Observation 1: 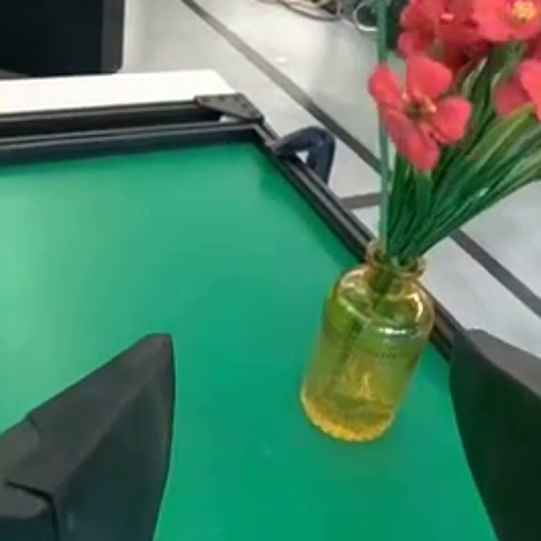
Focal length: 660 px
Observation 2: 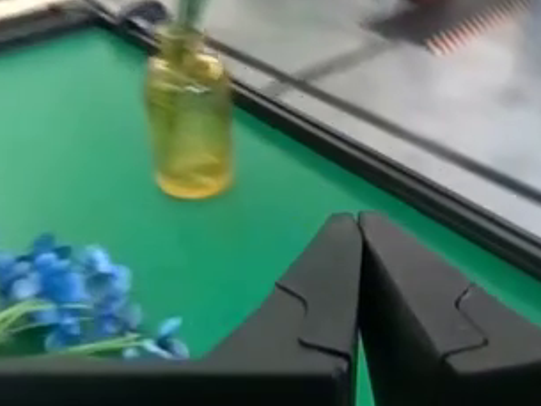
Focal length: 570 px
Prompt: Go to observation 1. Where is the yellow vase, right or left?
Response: right

